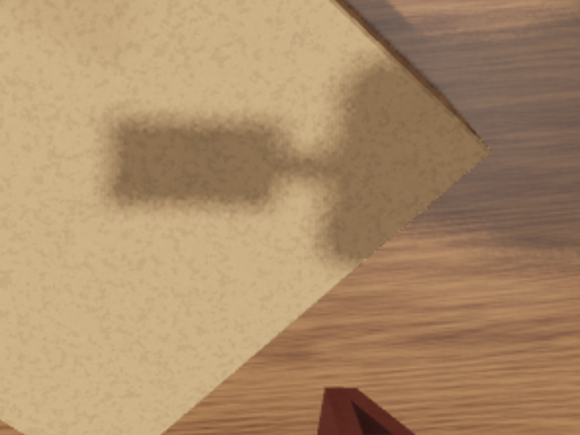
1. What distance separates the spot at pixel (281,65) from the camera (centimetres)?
I'd say 20.2 centimetres.
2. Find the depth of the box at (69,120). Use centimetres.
20.0 centimetres.
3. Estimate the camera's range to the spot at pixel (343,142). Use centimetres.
Its depth is about 21.5 centimetres.
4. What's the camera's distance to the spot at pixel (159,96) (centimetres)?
Roughly 20.1 centimetres from the viewpoint.
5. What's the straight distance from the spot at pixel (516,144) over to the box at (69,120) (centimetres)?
I'd say 11.6 centimetres.
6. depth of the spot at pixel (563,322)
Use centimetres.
I'd say 28.0 centimetres.
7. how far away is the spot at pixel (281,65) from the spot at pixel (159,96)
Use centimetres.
Looks like 2.8 centimetres.
